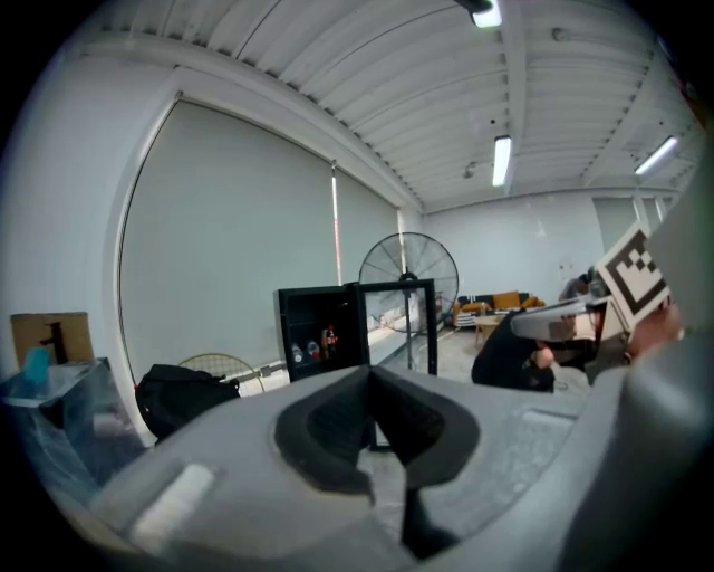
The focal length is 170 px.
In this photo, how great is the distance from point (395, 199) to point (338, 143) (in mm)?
1480

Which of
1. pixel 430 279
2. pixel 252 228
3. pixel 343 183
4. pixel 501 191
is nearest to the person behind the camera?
pixel 430 279

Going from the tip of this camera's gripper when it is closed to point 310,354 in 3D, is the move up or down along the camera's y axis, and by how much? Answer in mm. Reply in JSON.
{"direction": "down", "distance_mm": 321}

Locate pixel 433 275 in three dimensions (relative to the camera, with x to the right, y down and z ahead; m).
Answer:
(0.530, -0.063, 1.195)

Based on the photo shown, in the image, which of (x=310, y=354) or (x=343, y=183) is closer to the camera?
(x=310, y=354)

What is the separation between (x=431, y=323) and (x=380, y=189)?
7.745 ft

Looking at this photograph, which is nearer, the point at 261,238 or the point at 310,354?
the point at 310,354

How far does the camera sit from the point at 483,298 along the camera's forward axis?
2.741 metres

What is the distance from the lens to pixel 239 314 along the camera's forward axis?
984 mm

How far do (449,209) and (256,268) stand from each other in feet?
12.038

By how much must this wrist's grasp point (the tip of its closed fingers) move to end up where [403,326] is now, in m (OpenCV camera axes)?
(0.196, 0.163, 0.702)

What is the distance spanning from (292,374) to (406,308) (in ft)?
1.973

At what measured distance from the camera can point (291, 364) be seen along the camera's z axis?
640mm

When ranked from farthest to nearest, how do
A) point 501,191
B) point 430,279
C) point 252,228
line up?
point 501,191 > point 252,228 > point 430,279

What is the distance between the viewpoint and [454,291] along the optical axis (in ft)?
3.769

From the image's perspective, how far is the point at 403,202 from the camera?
2.906 m

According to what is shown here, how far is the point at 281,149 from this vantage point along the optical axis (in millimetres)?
1226

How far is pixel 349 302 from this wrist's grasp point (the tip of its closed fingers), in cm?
72.9

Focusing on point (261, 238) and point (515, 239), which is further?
point (515, 239)

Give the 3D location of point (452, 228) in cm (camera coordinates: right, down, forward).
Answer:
(188.2, -116.2, 317.3)

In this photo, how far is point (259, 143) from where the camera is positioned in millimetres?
1055

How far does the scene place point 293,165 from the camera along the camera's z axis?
4.393ft

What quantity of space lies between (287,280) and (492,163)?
329.0cm

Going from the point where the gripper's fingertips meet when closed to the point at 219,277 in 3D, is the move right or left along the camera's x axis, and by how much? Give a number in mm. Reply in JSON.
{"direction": "left", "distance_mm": 941}

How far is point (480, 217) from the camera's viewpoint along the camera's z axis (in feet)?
9.274

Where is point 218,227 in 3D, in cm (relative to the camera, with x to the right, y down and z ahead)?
(-96.5, -37.8, 88.2)

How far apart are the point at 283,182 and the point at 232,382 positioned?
4.988 ft
